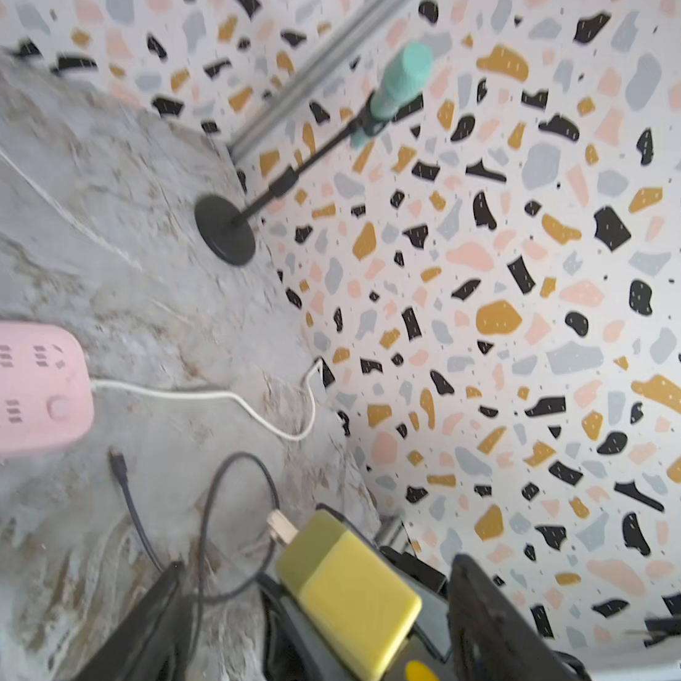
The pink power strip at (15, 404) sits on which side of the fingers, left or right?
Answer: I'd say left.
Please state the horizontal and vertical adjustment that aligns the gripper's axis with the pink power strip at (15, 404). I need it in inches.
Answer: It's 9 in left and 4 in down in the gripper's frame.
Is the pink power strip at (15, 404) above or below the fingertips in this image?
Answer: In the image, the pink power strip at (15, 404) is above the fingertips.
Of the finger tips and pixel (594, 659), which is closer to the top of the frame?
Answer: The finger tips are nearer the top of the frame than pixel (594, 659).
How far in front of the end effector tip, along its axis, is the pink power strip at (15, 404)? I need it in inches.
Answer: Something like 8 in.
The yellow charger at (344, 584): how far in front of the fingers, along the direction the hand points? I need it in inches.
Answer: 1 in along the approach axis.
